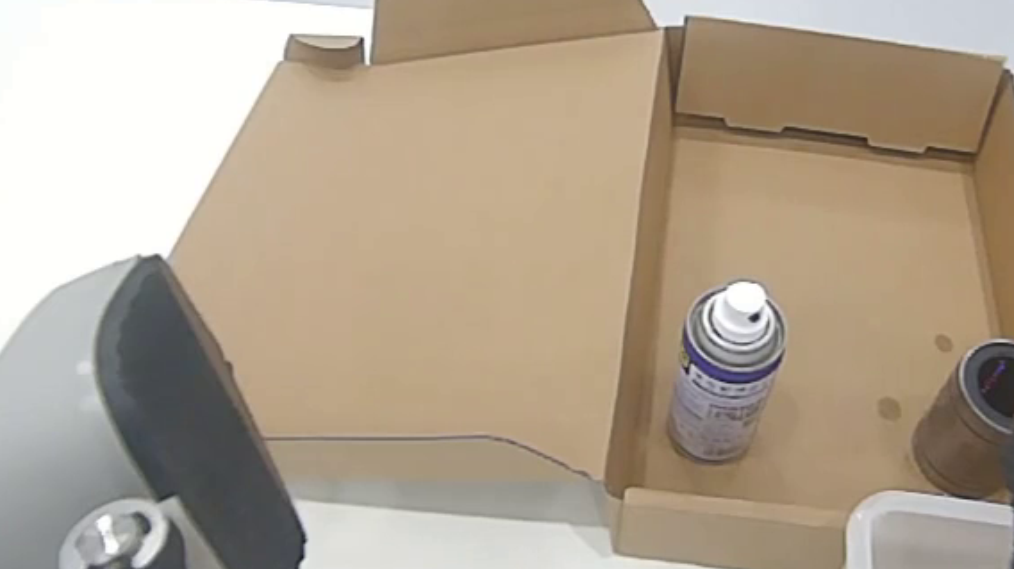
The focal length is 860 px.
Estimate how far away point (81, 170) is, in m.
0.524
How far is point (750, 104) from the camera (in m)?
0.557
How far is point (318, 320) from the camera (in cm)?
43.4
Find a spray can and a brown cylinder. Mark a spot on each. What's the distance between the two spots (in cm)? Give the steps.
Spray can: pixel (727, 377), depth ≈ 35.8 cm
Brown cylinder: pixel (977, 414), depth ≈ 37.4 cm
Difference across the image ≈ 11.4 cm
Depth difference = 37.4 - 35.8 = 1.6 cm
Distance = √(difference across the image² + depth difference²) = √(11.4² + 1.6²) = 11.5 cm
